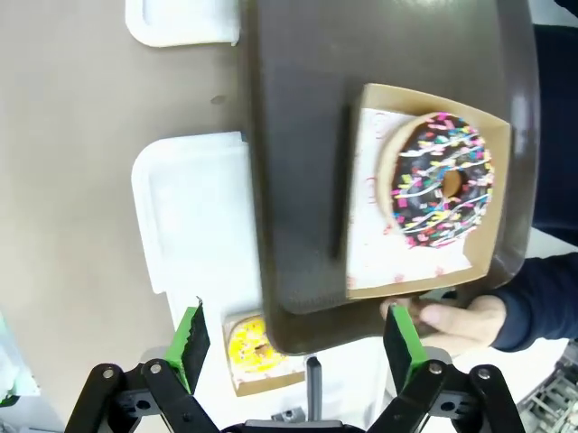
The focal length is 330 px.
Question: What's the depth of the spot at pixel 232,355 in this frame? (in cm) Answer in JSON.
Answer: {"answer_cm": 42.3}

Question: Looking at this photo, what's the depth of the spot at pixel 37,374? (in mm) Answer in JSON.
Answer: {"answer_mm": 363}

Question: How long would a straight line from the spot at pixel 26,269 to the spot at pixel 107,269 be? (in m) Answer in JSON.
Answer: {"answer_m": 0.121}

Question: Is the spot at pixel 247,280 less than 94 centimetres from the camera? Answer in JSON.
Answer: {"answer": true}

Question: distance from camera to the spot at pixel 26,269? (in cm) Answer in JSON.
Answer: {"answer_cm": 32.7}

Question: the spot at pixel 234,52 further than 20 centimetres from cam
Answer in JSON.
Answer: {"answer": true}

